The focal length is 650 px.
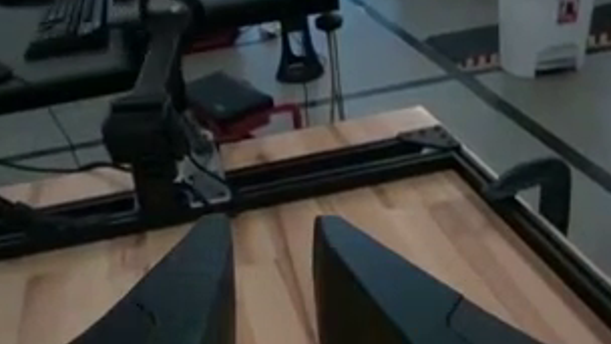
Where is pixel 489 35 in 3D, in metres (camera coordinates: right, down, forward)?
(0.959, -0.731, 3.601)

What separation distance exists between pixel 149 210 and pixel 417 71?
2.67 meters

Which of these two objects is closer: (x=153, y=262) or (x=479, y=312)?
(x=479, y=312)

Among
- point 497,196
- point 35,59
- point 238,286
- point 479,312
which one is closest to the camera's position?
point 479,312

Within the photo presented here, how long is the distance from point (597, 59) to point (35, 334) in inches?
122.66

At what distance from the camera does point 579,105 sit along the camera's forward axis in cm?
282.6

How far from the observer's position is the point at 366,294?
8.3 cm

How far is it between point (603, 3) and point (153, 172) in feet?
12.16

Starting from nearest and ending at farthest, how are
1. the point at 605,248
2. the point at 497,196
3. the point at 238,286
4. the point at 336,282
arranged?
the point at 336,282, the point at 238,286, the point at 497,196, the point at 605,248

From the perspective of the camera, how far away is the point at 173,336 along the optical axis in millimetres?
67

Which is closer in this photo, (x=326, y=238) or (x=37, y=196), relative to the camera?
(x=326, y=238)

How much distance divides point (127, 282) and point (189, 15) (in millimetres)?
383

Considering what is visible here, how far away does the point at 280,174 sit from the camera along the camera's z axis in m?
0.85

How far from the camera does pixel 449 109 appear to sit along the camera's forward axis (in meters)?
2.89

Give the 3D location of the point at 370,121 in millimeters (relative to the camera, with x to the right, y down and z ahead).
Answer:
(88, -72, 951)

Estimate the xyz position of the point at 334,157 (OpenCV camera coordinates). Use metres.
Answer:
(0.034, -0.019, 0.870)

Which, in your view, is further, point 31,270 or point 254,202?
point 254,202

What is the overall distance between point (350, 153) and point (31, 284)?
0.43 m

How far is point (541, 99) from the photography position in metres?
2.91

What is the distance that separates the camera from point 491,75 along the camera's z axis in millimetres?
3161

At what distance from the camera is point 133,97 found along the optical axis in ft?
2.33

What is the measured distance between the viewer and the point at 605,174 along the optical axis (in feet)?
7.76
